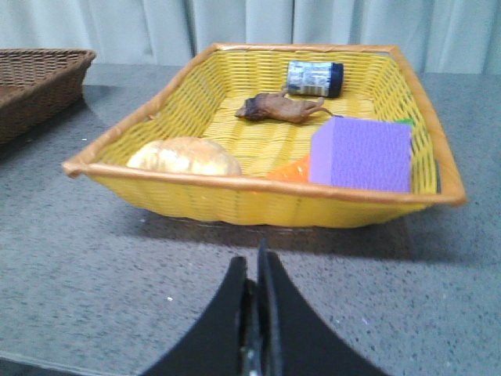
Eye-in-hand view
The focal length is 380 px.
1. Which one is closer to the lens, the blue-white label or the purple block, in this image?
The purple block, it seems.
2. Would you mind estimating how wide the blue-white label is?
0.06 meters
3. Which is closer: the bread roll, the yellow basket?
Pretty sure it's the yellow basket.
